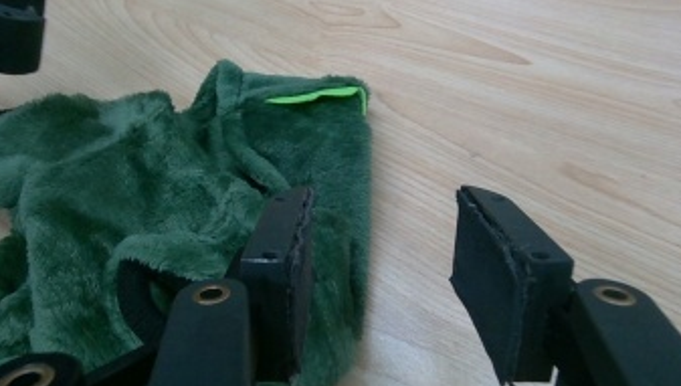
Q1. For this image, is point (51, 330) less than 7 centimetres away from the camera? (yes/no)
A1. No

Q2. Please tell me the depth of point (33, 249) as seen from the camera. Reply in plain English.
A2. Depth: 14.7 centimetres.

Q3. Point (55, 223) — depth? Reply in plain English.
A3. The depth is 15.2 centimetres.

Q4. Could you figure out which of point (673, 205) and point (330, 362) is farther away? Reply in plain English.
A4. Point (673, 205) is farther.

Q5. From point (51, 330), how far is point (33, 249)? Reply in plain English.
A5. ~2.8 centimetres

